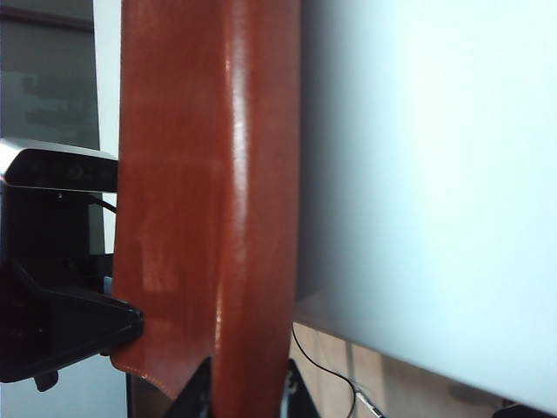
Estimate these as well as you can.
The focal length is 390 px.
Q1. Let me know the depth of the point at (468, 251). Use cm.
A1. ~9.7 cm.

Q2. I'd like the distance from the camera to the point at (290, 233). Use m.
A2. ~0.092 m.

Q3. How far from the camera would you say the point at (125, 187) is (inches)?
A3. ~7.5 in.

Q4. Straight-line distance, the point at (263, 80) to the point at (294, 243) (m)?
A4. ~0.038 m.

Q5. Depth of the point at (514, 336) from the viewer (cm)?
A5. ~8.8 cm.

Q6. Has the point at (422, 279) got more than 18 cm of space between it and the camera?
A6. No.

